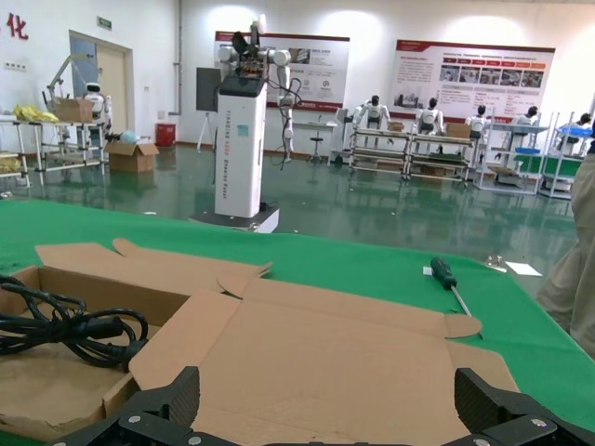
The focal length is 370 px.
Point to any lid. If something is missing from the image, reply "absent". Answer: (325, 358)
